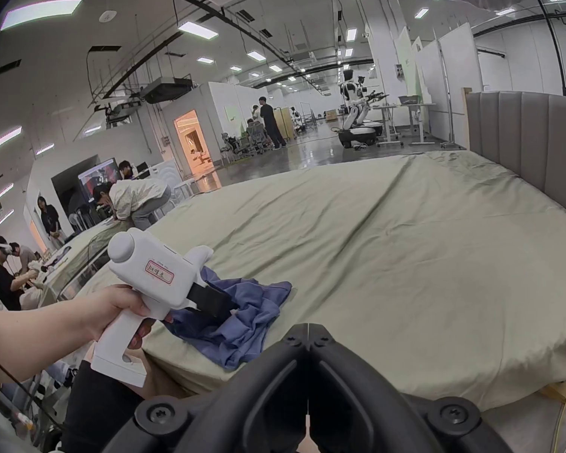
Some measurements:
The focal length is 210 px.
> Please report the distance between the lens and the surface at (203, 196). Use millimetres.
roughly 1399 millimetres
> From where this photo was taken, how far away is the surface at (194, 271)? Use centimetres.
roughly 26.6 centimetres
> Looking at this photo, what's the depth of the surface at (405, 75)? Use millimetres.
roughly 3059 millimetres
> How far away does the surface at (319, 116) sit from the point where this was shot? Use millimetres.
roughly 7024 millimetres
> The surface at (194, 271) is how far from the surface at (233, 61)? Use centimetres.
roughly 957.2 centimetres
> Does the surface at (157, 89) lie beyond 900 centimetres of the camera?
nope
